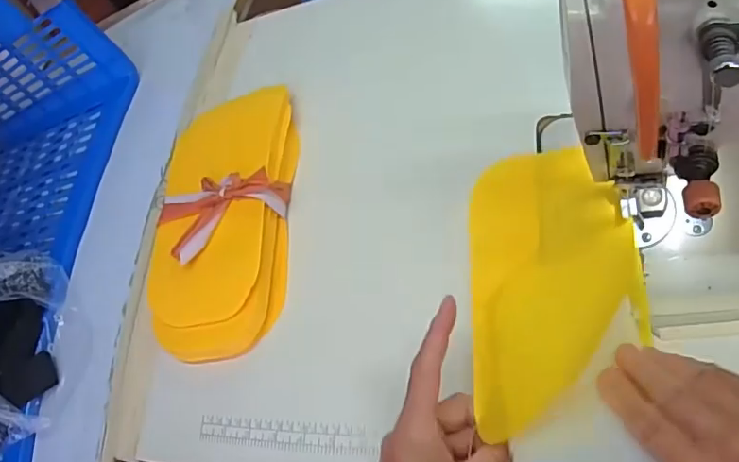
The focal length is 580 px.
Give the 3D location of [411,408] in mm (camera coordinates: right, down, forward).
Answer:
(23, 100, 317)

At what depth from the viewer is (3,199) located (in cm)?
78.8

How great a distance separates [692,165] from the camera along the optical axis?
0.253 metres

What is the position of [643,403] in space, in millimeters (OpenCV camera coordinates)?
(142, 90, 269)

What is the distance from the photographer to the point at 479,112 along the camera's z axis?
549 mm

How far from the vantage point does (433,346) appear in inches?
12.95

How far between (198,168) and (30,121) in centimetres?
49.7

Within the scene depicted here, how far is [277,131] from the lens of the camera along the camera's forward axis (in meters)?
0.532

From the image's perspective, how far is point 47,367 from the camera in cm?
55.6

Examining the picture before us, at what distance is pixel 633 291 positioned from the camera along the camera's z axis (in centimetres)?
34.7

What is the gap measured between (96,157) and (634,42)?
0.687 m

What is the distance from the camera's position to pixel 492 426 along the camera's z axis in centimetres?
31.5

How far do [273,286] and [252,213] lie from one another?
0.210 ft

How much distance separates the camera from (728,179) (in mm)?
355

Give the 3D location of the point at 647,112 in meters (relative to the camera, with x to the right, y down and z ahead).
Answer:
(0.106, -0.047, 0.203)
